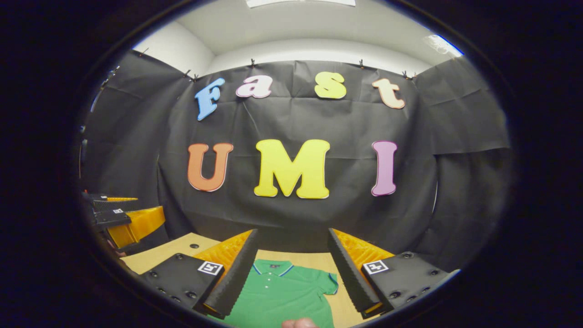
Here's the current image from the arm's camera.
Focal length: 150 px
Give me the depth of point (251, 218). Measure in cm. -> 64.8
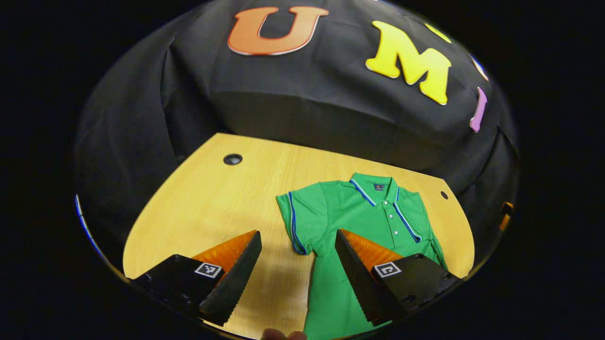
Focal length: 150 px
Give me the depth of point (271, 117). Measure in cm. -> 43.1
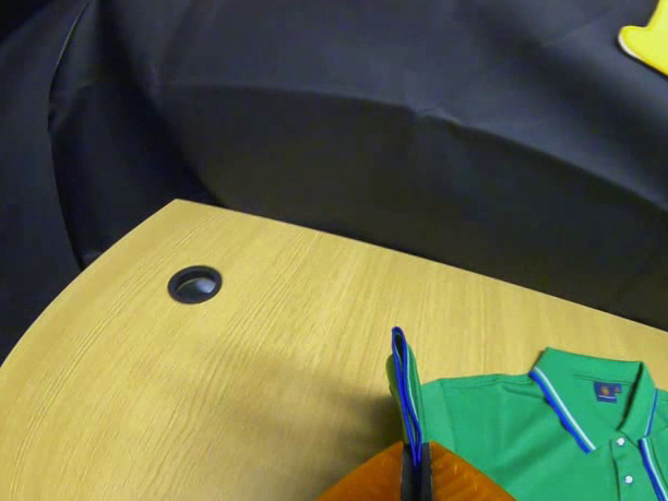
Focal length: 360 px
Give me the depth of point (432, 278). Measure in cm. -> 36.4
